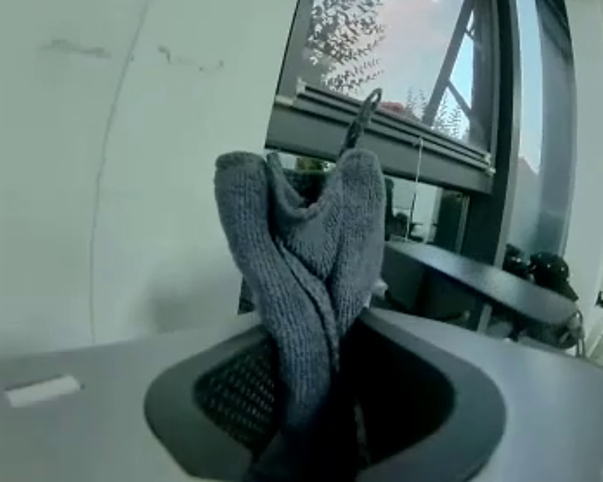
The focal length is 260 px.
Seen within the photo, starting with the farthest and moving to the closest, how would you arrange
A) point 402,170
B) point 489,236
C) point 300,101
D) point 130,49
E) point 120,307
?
point 489,236
point 402,170
point 300,101
point 120,307
point 130,49

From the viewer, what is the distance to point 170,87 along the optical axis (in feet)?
0.444

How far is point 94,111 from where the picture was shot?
0.408ft

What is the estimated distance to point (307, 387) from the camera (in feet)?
0.309

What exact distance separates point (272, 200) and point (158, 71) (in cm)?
12.3

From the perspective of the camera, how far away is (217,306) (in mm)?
183

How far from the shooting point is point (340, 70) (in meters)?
0.493

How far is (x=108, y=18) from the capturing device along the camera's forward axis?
0.355ft

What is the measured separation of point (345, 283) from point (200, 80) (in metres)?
0.146

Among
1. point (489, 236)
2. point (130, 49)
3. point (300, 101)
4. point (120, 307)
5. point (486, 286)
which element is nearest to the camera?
point (486, 286)

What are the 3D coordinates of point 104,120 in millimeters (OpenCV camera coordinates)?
(-120, -65, 128)

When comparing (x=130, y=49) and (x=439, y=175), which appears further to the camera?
(x=439, y=175)

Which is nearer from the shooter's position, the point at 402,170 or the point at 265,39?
the point at 265,39

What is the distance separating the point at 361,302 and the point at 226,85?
0.149 m

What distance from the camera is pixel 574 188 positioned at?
3.737ft

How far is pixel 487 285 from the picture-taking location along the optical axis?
95 mm

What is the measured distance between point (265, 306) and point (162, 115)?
0.430 feet

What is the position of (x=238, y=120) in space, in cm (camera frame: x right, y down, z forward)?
(-4.2, -7.6, 15.6)

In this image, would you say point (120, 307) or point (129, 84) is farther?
point (120, 307)

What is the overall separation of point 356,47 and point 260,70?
50.0 centimetres

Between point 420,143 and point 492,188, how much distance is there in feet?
1.252

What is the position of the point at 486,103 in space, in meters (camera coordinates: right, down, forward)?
(0.615, -0.432, 0.660)

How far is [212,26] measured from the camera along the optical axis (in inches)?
5.16
